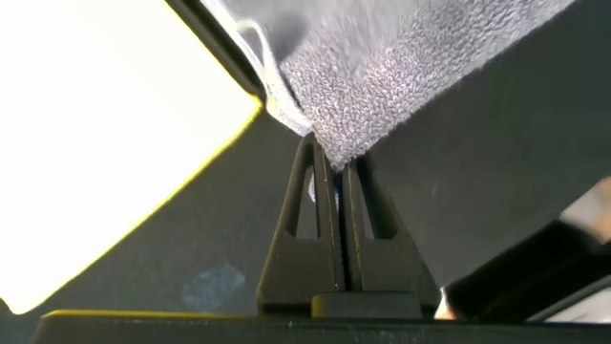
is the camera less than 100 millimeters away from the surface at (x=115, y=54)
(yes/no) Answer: no
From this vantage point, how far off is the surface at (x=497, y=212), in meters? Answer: about 0.226 meters
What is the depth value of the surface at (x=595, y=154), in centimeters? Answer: about 21.0 centimeters
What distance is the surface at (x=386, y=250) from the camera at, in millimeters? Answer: about 84 millimeters
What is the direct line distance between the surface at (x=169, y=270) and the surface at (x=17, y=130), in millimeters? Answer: about 149 millimeters
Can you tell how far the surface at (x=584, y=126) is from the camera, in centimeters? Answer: about 20.4 centimeters
